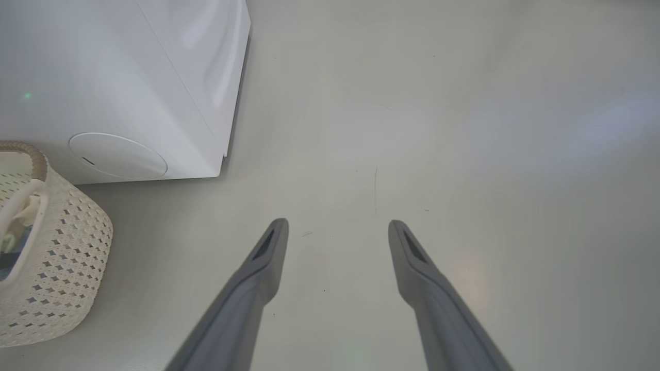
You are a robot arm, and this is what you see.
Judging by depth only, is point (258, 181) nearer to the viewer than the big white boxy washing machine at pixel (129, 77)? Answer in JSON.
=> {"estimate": false}
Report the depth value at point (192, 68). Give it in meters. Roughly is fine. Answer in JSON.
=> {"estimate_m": 0.28}
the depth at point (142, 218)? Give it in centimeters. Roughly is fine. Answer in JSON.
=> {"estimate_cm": 34}
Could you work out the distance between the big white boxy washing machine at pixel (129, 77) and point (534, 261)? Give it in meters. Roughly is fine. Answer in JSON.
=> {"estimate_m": 0.46}
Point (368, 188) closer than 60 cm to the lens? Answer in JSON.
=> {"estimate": true}
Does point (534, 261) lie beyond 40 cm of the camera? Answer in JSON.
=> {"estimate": false}
